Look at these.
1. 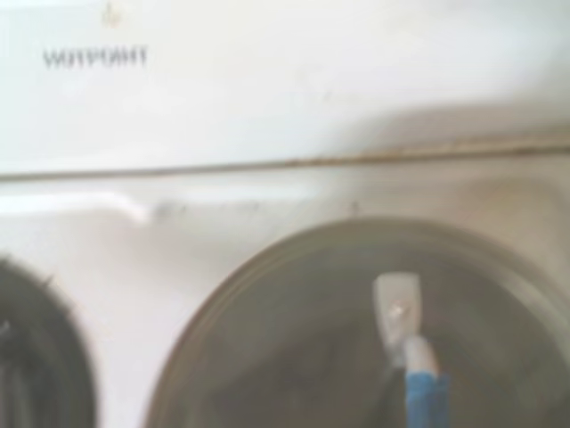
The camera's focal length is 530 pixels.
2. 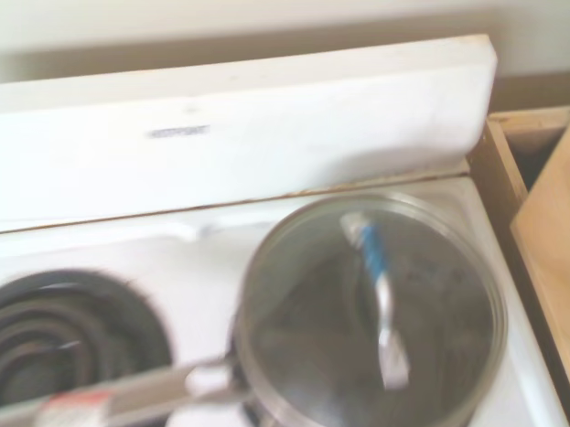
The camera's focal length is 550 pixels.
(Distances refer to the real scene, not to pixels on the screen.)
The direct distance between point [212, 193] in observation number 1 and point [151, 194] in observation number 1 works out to 1.5 inches.
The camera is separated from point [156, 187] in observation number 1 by 12.8 inches.
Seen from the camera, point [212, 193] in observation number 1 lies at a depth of 12.8 inches.
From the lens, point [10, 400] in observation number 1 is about 11.3 inches away.
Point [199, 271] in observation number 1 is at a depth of 12.3 inches.
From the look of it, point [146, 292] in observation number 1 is 12.2 inches from the camera.
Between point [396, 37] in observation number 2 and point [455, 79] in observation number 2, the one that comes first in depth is point [455, 79] in observation number 2.
